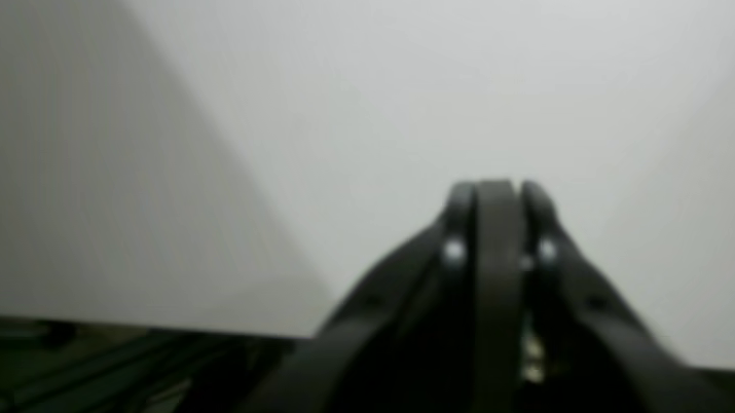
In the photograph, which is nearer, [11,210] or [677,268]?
[677,268]

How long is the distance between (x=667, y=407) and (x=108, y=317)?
0.195 metres

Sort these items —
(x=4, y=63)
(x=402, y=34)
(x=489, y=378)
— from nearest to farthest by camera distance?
1. (x=489, y=378)
2. (x=402, y=34)
3. (x=4, y=63)

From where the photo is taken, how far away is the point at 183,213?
197 millimetres

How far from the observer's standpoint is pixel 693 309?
137 millimetres

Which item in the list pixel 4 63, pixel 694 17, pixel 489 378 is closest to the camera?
pixel 489 378

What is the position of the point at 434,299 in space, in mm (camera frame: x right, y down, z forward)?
(11, 15, 92)

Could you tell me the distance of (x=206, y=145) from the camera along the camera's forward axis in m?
0.193

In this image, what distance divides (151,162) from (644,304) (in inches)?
6.32

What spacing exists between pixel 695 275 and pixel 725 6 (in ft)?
0.231

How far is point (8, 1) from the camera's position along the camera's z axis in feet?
0.723

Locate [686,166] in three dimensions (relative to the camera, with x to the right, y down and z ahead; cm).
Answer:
(8.5, -1.1, 13.7)

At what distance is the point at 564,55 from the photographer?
14.8cm

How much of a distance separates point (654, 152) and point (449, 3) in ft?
0.231

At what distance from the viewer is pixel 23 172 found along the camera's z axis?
0.221 m

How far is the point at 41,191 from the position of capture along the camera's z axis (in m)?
0.219

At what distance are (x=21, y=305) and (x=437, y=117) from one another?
16.5 centimetres

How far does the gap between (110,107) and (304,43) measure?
72 mm

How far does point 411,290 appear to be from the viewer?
0.089 meters

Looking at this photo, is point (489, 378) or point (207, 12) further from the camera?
point (207, 12)

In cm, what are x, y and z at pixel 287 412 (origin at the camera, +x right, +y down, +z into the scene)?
(-0.9, 2.4, 6.7)

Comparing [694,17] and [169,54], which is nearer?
[694,17]

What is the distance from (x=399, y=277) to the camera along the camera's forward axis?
9.3cm
